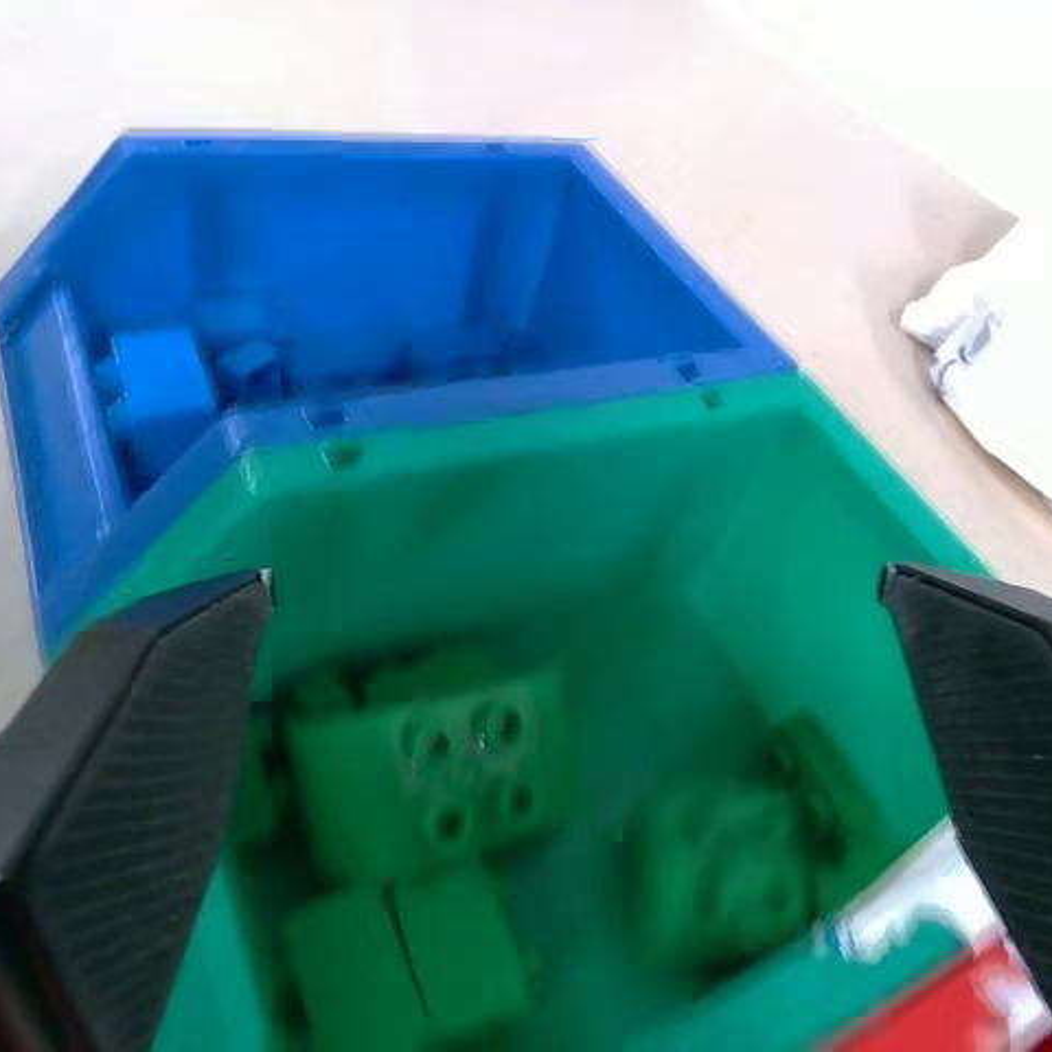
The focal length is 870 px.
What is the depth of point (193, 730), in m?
0.08
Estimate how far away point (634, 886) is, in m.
0.19
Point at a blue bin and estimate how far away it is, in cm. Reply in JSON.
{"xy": [233, 294], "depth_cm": 24.3}
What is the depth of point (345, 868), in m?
0.16
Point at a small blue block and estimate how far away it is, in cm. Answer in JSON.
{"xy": [165, 406], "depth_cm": 20.0}
